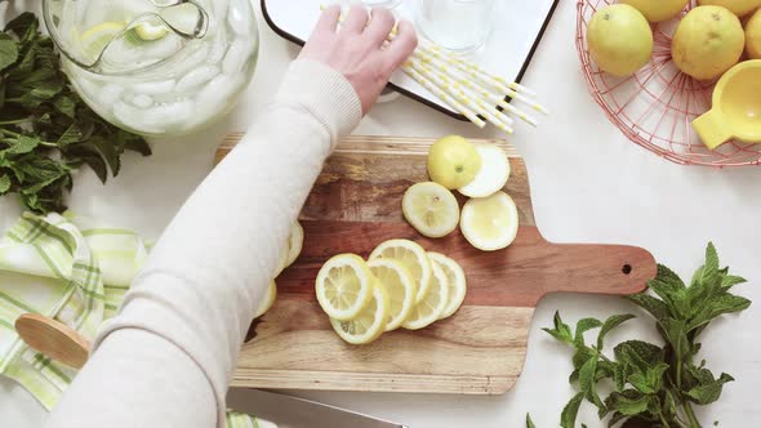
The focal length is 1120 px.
1. How far does the whole lemon at (708, 43) lie from the point of view of this shot?
Around 93.0 cm
2. Is the wooden cutting board more than 170 cm from where the picture was taken? Answer yes or no.
No
3. what is distance of point (324, 308) to the camera
Around 93.2 cm
4. Give the depth of the lemon slice at (395, 289) relative to the camera.
Around 93.0 cm
